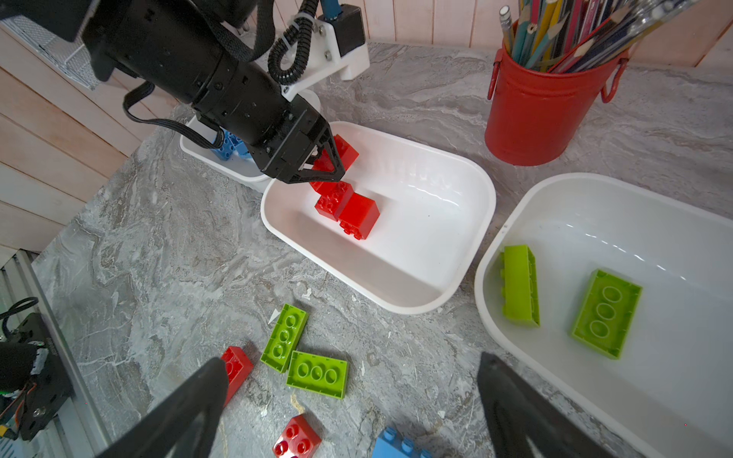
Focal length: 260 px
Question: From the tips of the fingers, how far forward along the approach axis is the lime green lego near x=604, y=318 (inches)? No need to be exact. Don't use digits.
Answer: Four inches.

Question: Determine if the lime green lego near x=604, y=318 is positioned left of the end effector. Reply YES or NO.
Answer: NO.

